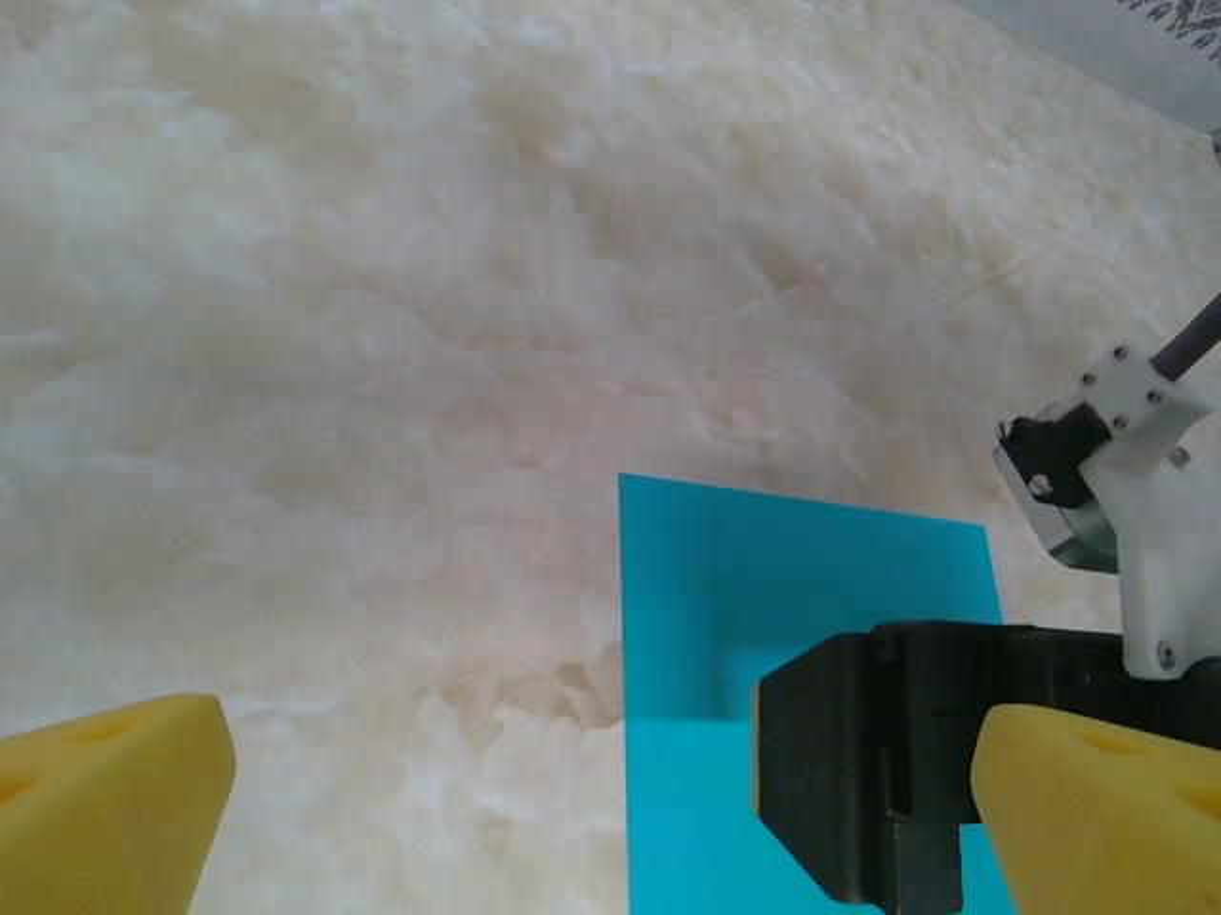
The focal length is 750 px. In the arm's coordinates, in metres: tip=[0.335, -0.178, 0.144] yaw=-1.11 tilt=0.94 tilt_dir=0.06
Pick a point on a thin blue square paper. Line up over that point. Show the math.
Thin blue square paper: at (739, 580)
Where the gripper would land: (372, 747)
Offset right in the picture ≈ 0.122 m
Offset up in the picture ≈ 0.060 m
Picture right, in the arm's axes = (cos(yaw), sin(yaw)) = (cos(-1.11), sin(-1.11)) = (0.445, -0.896)
Picture up, in the arm's axes = (-sin(yaw), cos(yaw)) = (0.896, 0.445)
Move = offset right · picture right + offset up · picture up = 0.122 · (0.445, -0.896) + 0.060 · (0.896, 0.445) = (0.108, -0.083) m
New position = tip + move = (0.335, -0.178) + (0.108, -0.083) = (0.443, -0.261) m
Distance to move = √(0.108² + (-0.083)²) = 0.136 m
Lined up already (within 0.02 m)? 0.136 ≥ 0.02, so no
